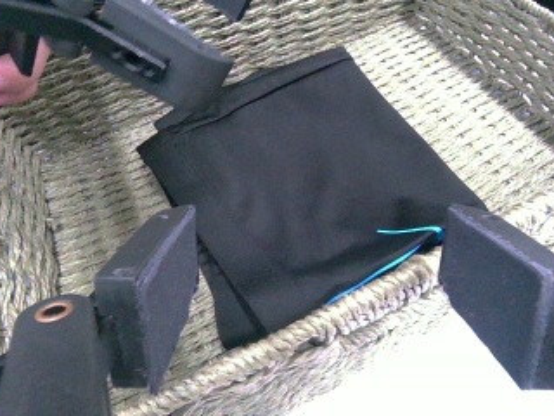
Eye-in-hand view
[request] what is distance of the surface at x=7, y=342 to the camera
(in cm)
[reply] 18.6 centimeters.
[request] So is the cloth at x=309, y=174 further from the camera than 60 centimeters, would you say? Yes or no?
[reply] No.
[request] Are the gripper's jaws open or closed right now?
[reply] They are open.
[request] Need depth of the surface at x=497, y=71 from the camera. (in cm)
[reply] 29.8 centimeters.
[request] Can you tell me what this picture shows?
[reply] A gripper's dark jaws are over a woven basket holding a flat piece of black fabric with a bright blue cord or strip near the basket's rim.
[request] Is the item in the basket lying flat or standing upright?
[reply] It is lying flat.
